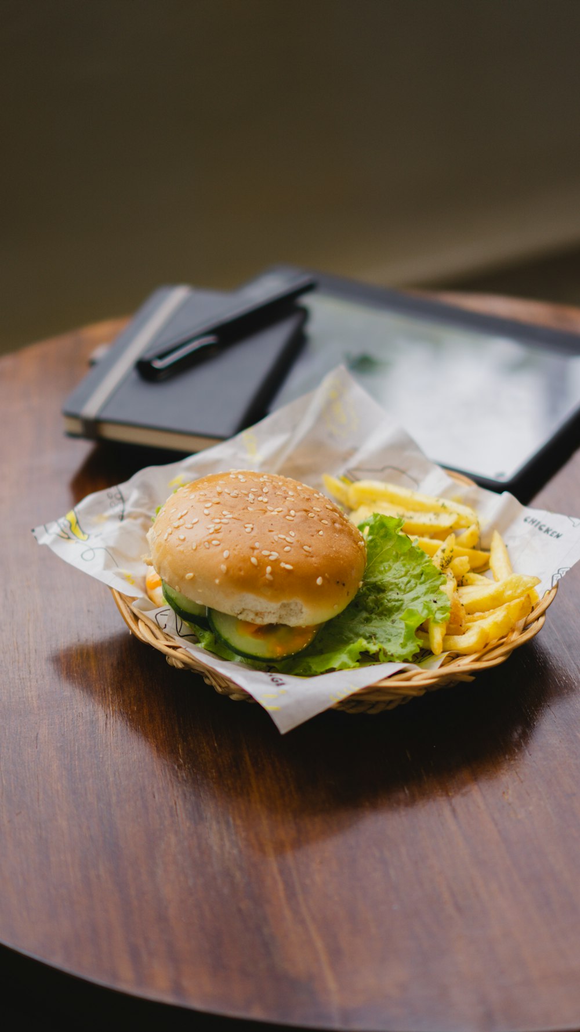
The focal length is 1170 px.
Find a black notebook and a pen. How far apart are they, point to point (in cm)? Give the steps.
Black notebook: pixel (189, 390), depth ≈ 76.0 cm
Pen: pixel (226, 325), depth ≈ 81.4 cm
Difference in the image plane ≈ 5.5 cm
Depth difference = 81.4 − 76.0 = 5.4 cm
Total distance = √(difference in the image plane² + depth difference²) = √(5.5² + 5.4²) = 7.7 cm
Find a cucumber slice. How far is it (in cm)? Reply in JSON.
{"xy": [259, 637], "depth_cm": 54.6}
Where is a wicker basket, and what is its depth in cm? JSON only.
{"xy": [365, 696], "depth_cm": 52.3}
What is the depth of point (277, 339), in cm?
82.4
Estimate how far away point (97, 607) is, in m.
0.631
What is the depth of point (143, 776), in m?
0.528
